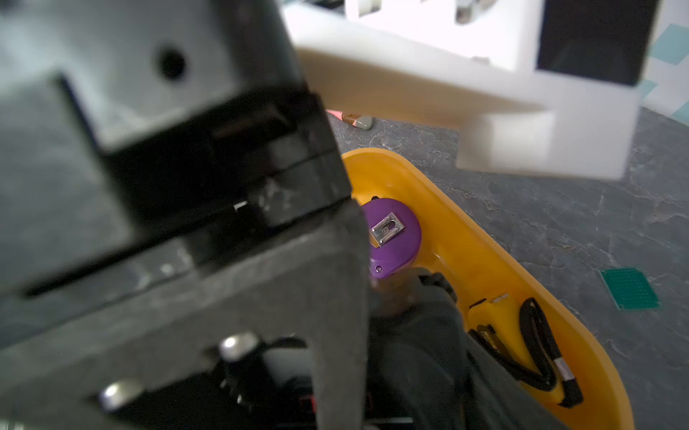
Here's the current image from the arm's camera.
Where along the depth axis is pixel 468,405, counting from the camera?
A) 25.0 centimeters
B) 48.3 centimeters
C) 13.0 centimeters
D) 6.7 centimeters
D
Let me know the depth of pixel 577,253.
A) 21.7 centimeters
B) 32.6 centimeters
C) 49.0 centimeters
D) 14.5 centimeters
A
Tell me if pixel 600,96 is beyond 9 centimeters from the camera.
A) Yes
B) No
B
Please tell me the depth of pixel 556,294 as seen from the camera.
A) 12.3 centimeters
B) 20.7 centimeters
B
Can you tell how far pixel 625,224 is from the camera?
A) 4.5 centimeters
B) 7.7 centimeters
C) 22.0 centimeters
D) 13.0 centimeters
C
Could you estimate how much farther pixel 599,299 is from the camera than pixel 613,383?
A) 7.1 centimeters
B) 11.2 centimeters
A
